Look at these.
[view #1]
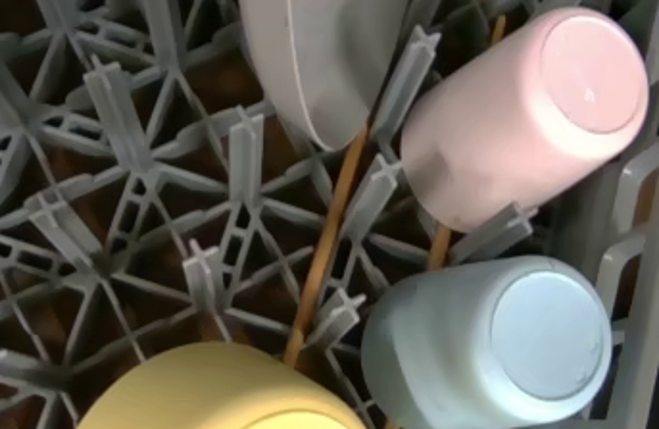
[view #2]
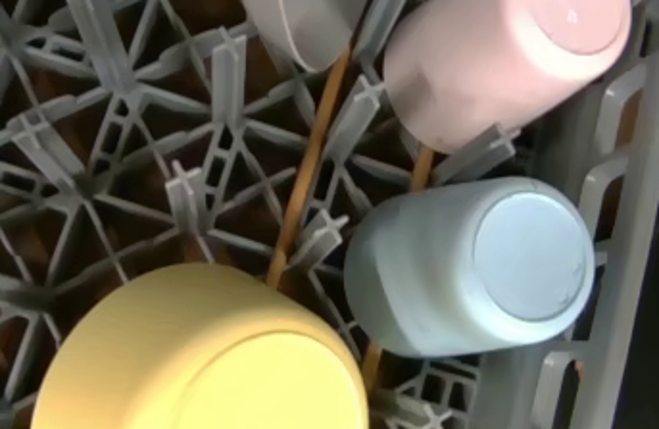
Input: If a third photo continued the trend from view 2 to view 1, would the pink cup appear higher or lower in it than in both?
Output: lower
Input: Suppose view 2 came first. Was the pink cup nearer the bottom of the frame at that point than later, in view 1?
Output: no
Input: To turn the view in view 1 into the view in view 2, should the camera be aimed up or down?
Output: down
